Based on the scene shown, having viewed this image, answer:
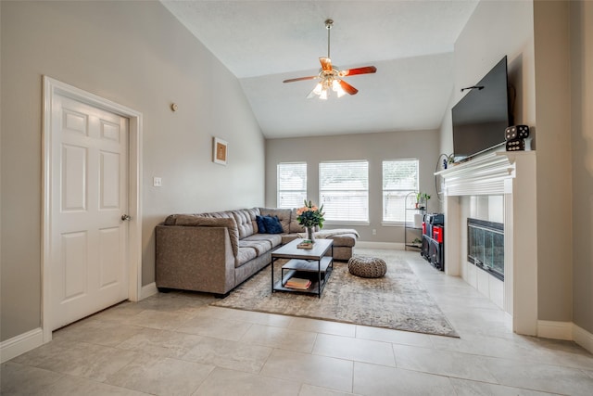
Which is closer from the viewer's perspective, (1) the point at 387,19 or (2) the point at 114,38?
(2) the point at 114,38

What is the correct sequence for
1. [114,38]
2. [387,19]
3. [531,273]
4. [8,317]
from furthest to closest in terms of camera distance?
[387,19]
[114,38]
[531,273]
[8,317]

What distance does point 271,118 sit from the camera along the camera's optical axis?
5891mm

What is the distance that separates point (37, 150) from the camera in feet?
6.29

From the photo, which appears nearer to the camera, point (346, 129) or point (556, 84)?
point (556, 84)

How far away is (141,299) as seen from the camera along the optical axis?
2.82 metres

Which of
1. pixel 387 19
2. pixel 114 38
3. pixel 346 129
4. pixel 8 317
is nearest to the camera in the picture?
pixel 8 317

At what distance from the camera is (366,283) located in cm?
330

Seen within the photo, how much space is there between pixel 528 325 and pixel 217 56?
5274 millimetres

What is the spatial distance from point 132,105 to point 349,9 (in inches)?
111

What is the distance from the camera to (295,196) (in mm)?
6492

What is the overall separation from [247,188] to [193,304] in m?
3.25

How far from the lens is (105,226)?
2.58m

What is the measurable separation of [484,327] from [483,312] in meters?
0.34

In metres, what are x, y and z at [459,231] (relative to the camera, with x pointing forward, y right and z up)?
(3.68, 2.41, -0.49)

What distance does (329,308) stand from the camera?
2553 millimetres

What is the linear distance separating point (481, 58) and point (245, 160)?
4284 mm

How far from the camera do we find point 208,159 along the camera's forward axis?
166 inches

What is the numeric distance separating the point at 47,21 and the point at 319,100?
4140 mm

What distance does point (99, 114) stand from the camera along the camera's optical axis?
8.20ft

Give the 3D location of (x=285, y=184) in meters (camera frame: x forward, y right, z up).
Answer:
(6.57, -0.28, 0.37)

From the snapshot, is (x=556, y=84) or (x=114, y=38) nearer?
(x=556, y=84)

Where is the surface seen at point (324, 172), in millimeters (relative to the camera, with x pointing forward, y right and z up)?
(6270, 712, 631)
